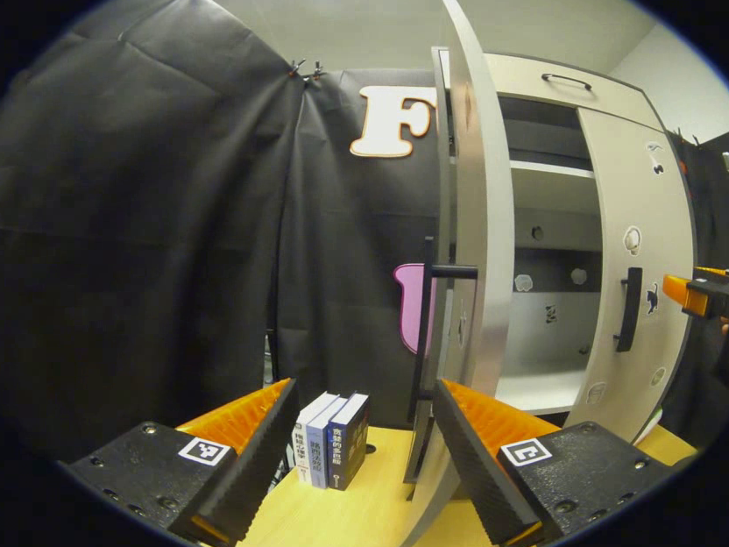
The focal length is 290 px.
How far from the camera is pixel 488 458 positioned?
0.067 m

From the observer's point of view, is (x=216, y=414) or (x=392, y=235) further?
(x=392, y=235)

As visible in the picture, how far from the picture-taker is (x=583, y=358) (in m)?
0.536

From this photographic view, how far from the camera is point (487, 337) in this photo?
13.5cm

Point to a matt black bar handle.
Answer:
(631, 309)

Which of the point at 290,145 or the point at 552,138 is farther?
the point at 290,145

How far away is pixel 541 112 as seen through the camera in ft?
1.209

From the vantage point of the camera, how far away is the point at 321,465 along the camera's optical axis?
1.626ft

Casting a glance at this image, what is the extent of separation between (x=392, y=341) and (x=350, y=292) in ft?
0.612

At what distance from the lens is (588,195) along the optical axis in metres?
0.416

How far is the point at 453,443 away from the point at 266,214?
2.168 feet

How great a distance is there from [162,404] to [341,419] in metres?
0.361

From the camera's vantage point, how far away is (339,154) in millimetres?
728

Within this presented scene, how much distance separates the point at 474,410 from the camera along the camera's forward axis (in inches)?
4.20

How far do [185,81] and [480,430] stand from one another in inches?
24.75

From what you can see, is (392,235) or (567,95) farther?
(392,235)

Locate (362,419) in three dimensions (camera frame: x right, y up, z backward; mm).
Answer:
(-6, -384, -570)

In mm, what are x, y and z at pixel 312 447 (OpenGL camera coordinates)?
(-111, -421, -482)
